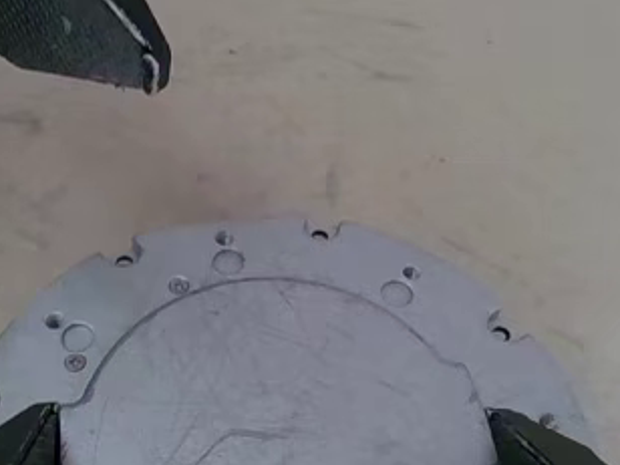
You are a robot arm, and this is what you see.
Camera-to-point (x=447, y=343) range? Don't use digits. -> one hundred thirteen millimetres
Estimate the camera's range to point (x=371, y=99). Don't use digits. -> two hundred thirteen millimetres
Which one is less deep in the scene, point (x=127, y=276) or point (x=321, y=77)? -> point (x=127, y=276)
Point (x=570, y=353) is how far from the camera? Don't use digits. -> one hundred seventy-one millimetres
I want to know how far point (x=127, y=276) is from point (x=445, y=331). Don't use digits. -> forty-six millimetres
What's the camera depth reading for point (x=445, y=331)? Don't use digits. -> one hundred fourteen millimetres
